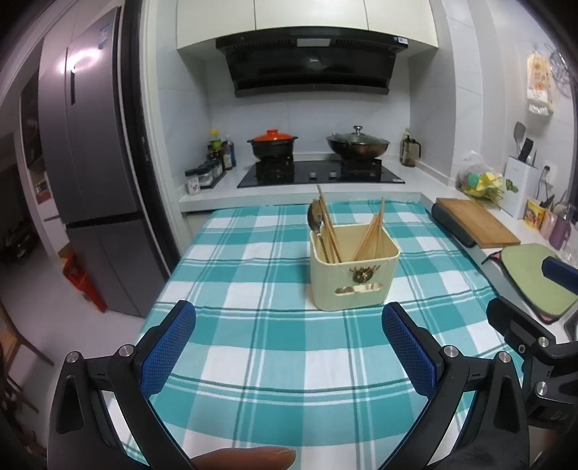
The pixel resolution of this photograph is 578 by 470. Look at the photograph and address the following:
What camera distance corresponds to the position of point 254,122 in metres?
1.210

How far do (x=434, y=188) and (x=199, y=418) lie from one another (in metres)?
1.115

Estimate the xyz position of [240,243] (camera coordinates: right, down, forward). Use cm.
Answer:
(-14.2, 1.2, 66.2)

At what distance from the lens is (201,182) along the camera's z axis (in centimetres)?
94.3

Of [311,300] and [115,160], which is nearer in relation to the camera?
[311,300]

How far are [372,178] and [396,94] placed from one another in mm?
696

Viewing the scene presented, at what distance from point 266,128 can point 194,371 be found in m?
1.283

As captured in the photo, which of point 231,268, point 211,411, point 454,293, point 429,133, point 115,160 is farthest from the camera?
point 429,133

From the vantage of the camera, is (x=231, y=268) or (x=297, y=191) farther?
(x=297, y=191)

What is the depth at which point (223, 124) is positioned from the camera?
1208 millimetres

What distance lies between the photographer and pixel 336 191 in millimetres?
828

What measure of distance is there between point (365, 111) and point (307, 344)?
1.309 metres

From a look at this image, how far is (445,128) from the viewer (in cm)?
78.5

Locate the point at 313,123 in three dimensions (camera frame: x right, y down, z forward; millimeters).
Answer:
(155, -692, 1206)

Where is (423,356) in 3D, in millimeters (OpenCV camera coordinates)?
(52, 45, 65)

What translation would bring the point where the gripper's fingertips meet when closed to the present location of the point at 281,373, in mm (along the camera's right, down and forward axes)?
(-9, 185, 190)

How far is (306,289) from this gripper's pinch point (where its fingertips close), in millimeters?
367

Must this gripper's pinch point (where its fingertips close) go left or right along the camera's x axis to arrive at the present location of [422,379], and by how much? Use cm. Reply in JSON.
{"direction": "right", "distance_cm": 5.3}

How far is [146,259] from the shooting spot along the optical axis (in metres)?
0.968

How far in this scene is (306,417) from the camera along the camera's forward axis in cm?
25.1

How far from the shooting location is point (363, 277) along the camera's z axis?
379mm

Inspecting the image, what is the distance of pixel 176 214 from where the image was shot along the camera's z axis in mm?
861

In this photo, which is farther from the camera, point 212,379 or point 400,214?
point 400,214

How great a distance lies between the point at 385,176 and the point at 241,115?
0.896 metres

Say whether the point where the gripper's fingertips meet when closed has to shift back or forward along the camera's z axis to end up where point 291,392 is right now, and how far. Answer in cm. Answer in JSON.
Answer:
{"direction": "forward", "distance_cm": 15.9}

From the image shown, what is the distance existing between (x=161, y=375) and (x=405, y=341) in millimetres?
104

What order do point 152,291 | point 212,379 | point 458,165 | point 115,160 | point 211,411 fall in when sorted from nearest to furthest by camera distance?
1. point 211,411
2. point 212,379
3. point 115,160
4. point 458,165
5. point 152,291
